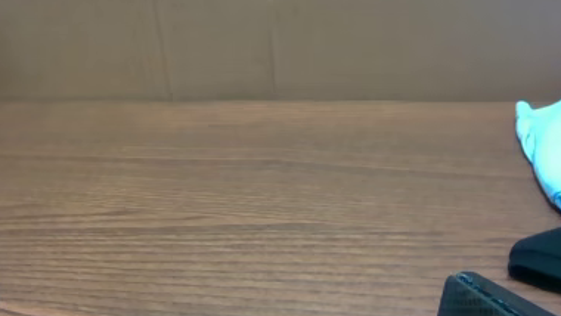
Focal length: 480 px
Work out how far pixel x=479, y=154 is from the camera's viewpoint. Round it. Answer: Approximately 0.51 m.
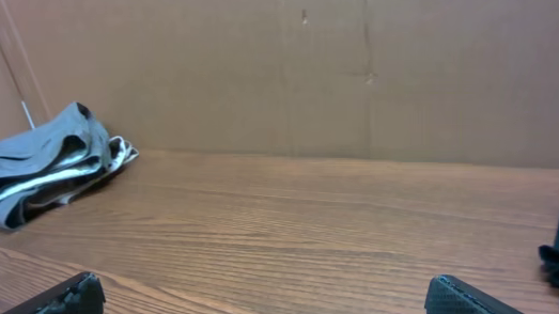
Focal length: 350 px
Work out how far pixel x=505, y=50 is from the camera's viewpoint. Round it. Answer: Approximately 0.51 m.
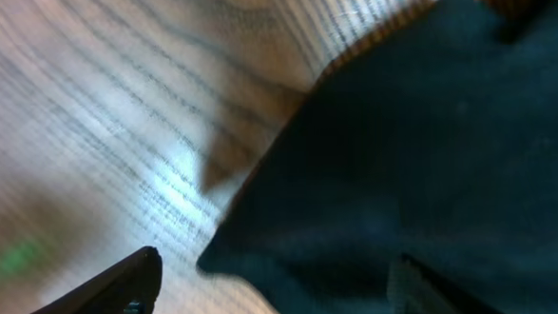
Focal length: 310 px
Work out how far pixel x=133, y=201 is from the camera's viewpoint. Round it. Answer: Approximately 0.12 m.
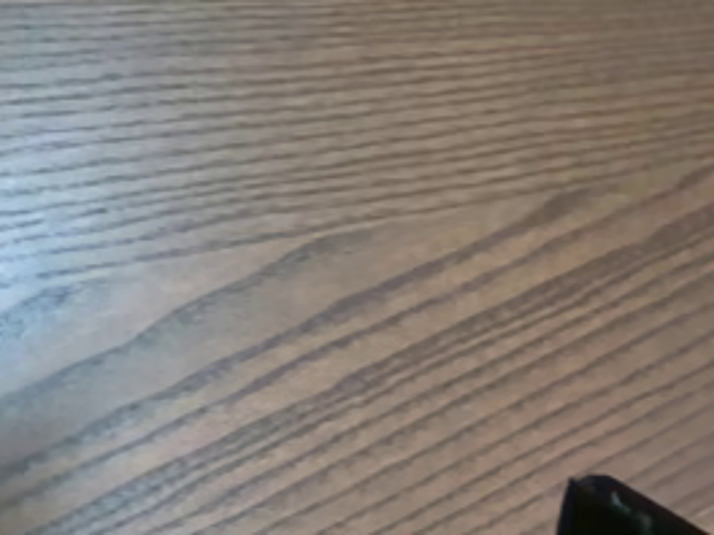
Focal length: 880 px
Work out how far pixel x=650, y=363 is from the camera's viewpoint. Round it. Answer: Approximately 0.33 m.
